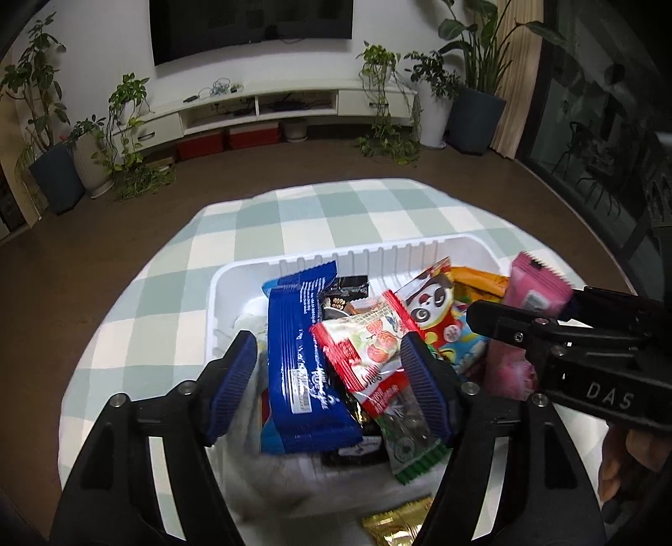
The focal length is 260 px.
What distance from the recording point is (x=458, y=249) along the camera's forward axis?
0.252m

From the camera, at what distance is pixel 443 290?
0.174 m

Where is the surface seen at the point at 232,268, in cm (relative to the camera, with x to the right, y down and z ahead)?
(-8.4, -0.1, 21.6)

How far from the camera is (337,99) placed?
1.311 metres

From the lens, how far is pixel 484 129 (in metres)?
1.489

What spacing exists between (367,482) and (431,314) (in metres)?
0.123

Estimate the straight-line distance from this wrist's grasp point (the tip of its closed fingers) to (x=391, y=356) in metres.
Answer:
0.046

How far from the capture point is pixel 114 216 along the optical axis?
109.8 cm

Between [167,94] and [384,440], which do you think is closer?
[384,440]

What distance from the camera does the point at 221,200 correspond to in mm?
1147

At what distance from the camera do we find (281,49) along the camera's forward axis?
48.25 inches

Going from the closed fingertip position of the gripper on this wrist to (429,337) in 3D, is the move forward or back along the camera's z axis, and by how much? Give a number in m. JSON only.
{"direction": "forward", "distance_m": 0.030}

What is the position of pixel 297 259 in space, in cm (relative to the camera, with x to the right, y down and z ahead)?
(-2.7, -0.9, 22.5)

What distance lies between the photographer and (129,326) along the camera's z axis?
19.5 cm

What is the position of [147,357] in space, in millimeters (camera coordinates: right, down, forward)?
(-158, 77, 177)

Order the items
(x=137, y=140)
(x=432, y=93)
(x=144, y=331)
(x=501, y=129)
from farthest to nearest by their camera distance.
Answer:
(x=501, y=129) > (x=432, y=93) > (x=137, y=140) > (x=144, y=331)

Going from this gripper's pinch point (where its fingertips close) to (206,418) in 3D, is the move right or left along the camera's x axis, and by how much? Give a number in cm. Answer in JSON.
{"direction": "left", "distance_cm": 3.6}

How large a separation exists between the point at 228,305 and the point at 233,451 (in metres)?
0.121

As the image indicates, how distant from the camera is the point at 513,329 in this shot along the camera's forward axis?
0.104 metres

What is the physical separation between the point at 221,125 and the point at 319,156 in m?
0.658

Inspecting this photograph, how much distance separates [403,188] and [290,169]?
1.098 meters

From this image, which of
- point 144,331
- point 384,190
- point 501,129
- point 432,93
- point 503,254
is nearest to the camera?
point 144,331

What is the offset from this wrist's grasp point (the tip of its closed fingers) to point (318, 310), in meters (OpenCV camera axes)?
(-0.006, -0.009, 0.031)

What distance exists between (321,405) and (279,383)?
0.086 ft

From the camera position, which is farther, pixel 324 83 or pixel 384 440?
pixel 324 83

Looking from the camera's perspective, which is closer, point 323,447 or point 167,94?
point 323,447

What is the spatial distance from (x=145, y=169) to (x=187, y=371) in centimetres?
167.2
